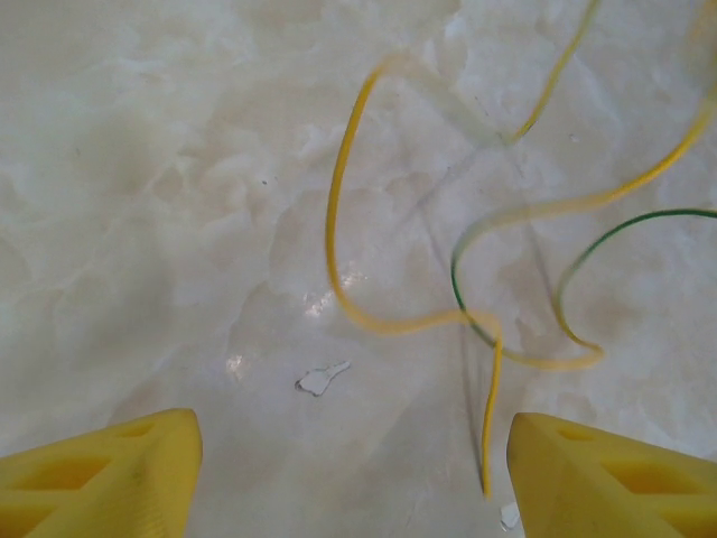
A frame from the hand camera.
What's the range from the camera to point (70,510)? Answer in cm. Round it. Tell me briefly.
Seen from the camera, point (70,510) lies at a depth of 6 centimetres.
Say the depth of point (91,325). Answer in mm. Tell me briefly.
Seen from the camera, point (91,325) lies at a depth of 104 millimetres.
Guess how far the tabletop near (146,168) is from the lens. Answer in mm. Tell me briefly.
Measured from the camera, the tabletop near (146,168) is 119 millimetres away.
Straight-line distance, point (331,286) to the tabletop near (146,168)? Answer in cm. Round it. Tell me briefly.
The straight-line distance between point (331,286) and the tabletop near (146,168) is 6 centimetres.
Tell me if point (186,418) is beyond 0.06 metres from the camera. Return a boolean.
true
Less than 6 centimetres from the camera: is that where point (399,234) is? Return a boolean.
false
